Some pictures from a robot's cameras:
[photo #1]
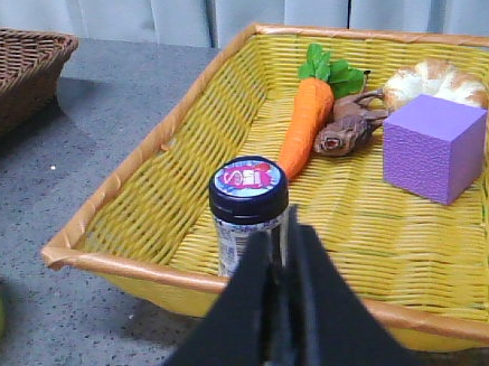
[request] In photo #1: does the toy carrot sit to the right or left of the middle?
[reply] right
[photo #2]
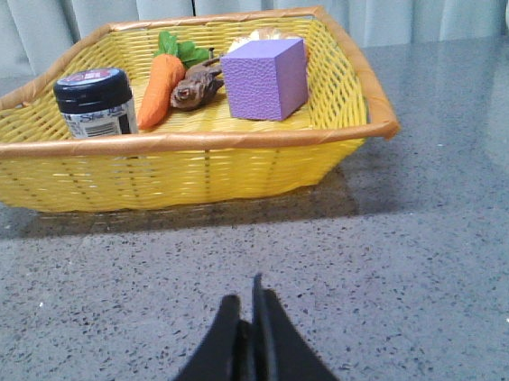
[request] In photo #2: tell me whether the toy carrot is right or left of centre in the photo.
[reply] left
